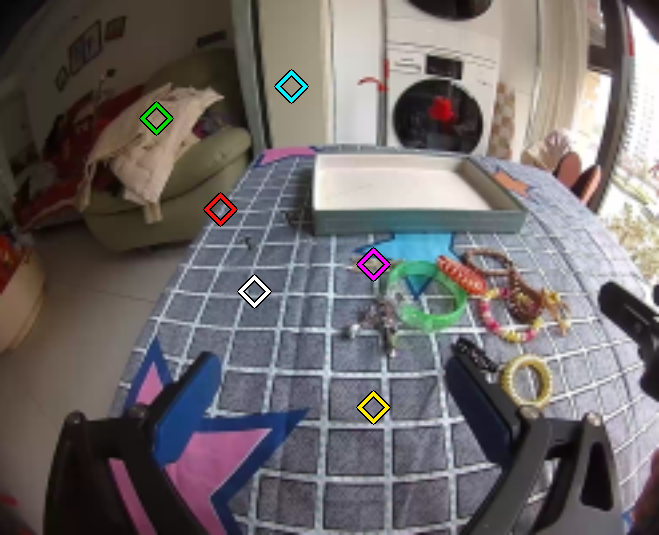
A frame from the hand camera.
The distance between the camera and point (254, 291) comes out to 0.258 m.
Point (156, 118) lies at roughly 0.817 m from the camera.
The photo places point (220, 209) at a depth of 0.382 m.
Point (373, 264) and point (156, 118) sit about 1.139 m from each other.
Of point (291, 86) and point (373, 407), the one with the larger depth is point (291, 86).
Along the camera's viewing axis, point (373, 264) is 0.270 m out.
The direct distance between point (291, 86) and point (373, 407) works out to 1.171 m.
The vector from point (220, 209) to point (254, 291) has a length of 0.194 m.
